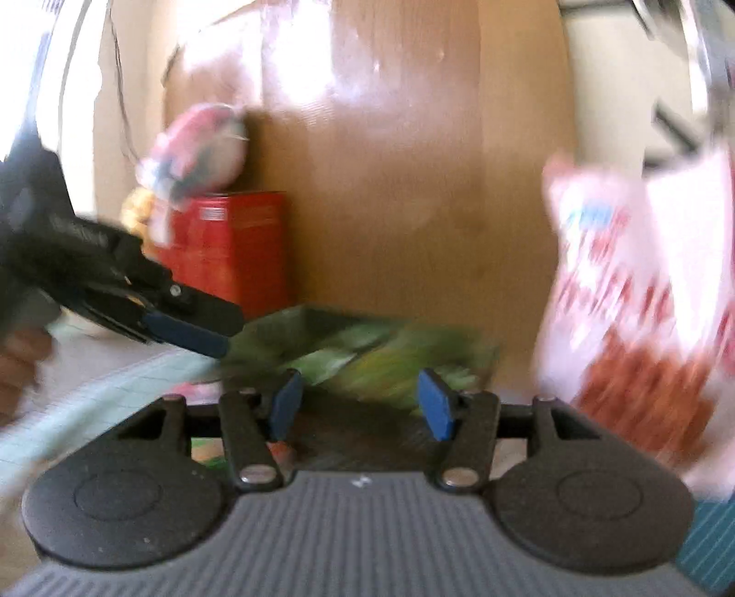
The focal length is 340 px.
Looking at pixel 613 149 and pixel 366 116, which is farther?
pixel 366 116

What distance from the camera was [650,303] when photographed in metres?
0.156

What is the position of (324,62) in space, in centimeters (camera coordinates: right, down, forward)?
(-4.6, -28.9, 35.8)

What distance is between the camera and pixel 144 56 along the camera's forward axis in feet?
1.903

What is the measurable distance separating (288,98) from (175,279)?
0.310m

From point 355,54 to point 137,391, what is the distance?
442 millimetres

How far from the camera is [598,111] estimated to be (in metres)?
0.221

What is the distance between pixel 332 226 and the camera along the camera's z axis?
0.416m

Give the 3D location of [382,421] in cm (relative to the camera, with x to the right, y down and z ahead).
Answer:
(1.2, 6.9, 17.3)

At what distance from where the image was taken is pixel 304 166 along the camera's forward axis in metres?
0.416

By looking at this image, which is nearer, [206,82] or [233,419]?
[233,419]

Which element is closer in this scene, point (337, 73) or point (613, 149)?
point (613, 149)

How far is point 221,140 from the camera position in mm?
390

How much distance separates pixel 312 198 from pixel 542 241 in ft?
0.914

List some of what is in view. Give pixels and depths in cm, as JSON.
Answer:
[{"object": "pink-and-white snack bag", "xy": [643, 312], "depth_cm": 15.9}, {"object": "red box", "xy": [239, 248], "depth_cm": 38.2}, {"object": "pink rounded packet", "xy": [198, 152], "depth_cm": 37.2}]

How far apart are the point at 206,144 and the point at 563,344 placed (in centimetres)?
44.7

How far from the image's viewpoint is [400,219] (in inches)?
14.19

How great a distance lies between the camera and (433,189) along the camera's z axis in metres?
0.327
